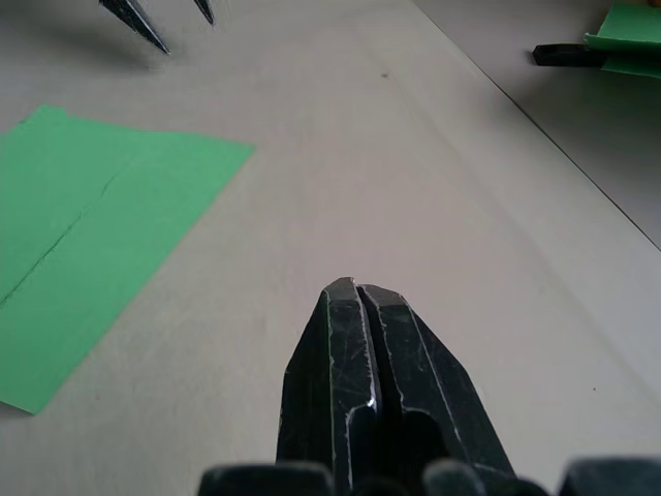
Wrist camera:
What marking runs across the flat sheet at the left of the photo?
A thin crease-like line
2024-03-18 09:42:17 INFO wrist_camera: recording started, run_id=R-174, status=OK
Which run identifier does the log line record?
The log line records the run identifier R-174.
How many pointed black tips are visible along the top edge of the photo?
There are two pointed black tips along the top edge.
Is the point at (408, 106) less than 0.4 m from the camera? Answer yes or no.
yes
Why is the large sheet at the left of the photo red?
It is not red; it is green.
